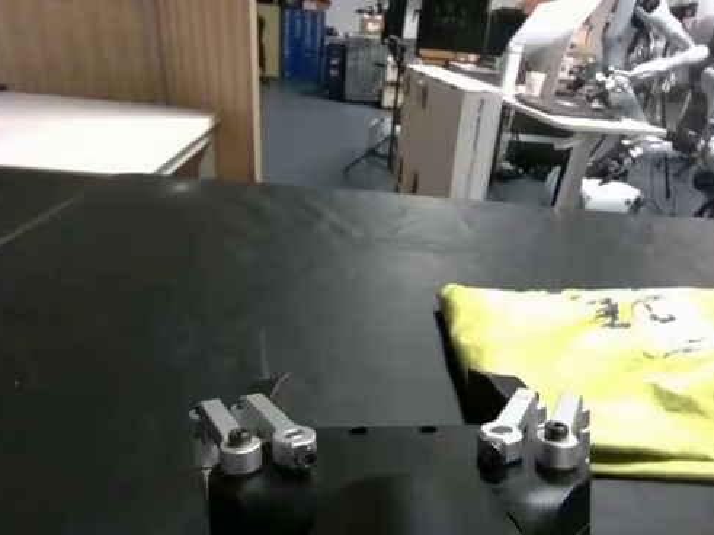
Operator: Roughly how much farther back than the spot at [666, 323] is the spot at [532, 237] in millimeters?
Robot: 239
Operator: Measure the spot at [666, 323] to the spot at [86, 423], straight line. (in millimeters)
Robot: 434
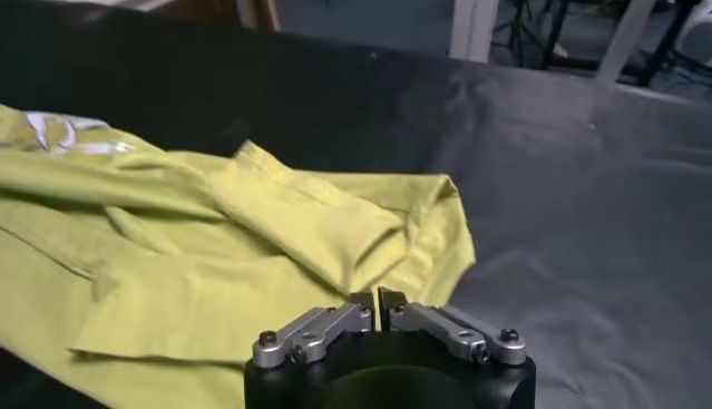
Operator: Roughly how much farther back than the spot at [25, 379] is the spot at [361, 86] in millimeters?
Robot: 230
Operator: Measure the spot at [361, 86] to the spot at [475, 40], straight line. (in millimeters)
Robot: 761
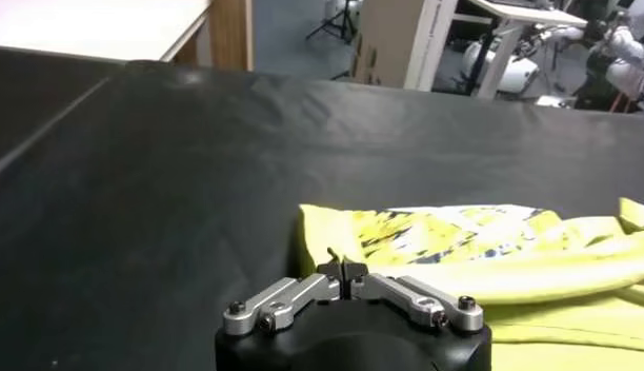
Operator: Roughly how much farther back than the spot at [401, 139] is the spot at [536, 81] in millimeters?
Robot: 2545
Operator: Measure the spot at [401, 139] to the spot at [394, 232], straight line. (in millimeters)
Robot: 198
